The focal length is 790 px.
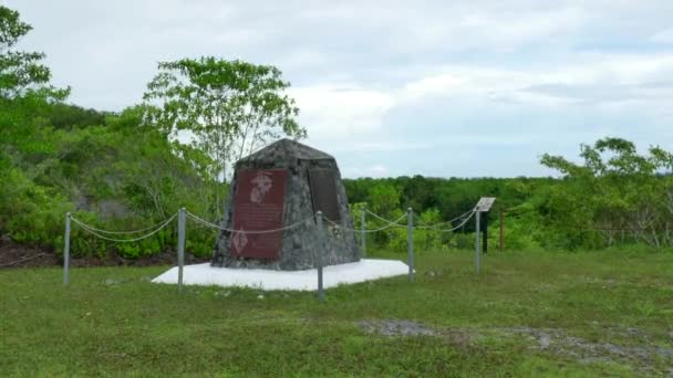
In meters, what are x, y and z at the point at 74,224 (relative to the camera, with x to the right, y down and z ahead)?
(-5.72, 0.79, 17.36)

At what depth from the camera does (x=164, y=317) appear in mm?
9625

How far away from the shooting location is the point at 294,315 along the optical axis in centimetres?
977

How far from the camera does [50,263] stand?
54.7ft

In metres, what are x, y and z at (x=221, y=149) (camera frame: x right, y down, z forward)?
(-2.65, -0.91, 18.38)

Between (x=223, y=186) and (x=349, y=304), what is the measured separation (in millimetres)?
9313

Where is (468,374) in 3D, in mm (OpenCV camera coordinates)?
(1133, 1588, 6801)

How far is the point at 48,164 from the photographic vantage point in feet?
93.8

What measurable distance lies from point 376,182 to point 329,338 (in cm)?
2732

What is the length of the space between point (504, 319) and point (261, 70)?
10.5m

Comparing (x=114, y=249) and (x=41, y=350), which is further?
(x=114, y=249)

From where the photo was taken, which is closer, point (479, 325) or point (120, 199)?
point (479, 325)

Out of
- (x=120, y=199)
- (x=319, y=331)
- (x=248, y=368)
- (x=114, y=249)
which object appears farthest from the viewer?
(x=120, y=199)

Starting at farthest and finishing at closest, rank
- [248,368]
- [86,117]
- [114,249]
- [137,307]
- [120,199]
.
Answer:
1. [86,117]
2. [120,199]
3. [114,249]
4. [137,307]
5. [248,368]

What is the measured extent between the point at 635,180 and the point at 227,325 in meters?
15.0

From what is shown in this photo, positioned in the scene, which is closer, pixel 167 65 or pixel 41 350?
pixel 41 350

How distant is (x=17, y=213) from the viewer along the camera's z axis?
18.3 meters

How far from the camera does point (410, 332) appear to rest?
860cm

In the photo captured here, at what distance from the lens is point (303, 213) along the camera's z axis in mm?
13109

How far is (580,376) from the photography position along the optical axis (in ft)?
22.0

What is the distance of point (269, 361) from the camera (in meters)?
7.21

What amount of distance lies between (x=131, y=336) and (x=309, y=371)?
249cm

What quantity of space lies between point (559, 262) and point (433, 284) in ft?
17.0
